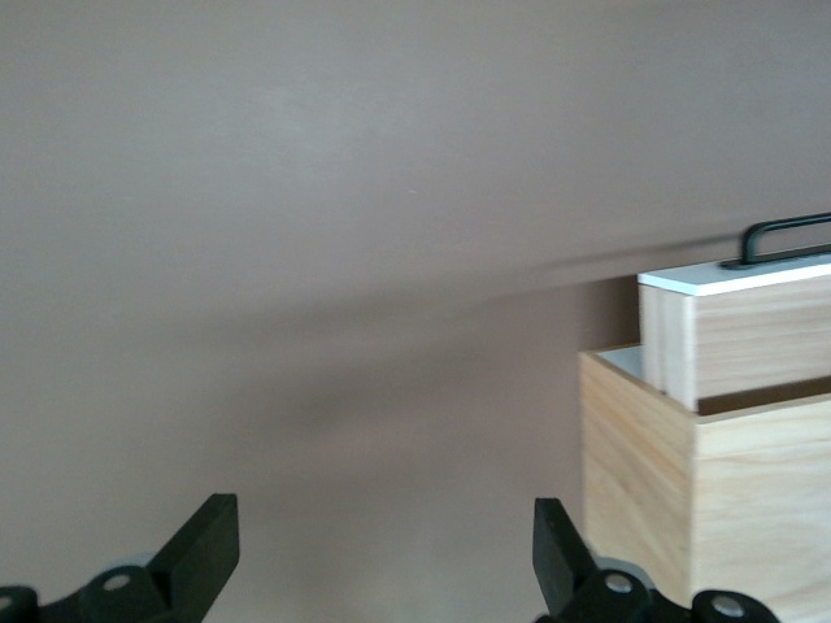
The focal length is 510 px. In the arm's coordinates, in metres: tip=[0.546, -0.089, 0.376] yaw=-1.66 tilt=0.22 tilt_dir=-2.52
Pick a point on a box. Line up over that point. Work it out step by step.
Box: pixel (700, 505)
Spot straight below the gripper: (356, 288)
Offset right in the image ≈ 0.264 m
Offset up in the image ≈ -0.155 m
Image right, in the arm's axes = (cos(yaw), sin(yaw)) = (cos(-1.66), sin(-1.66)) = (-0.089, -0.996)
Image up, in the arm's axes = (-sin(yaw), cos(yaw)) = (0.996, -0.089)
Move = offset right × image right + offset up × image up = 0.264 × (-0.089, -0.996) + (-0.155) × (0.996, -0.089) = (-0.178, -0.249) m
Goal = tip + move = (0.546, -0.089) + (-0.178, -0.249) = (0.368, -0.338) m
Distance to move = √((-0.178)² + (-0.249)²) = 0.306 m
Lined up already (within 0.02 m)? 0.306 ≥ 0.02, so no
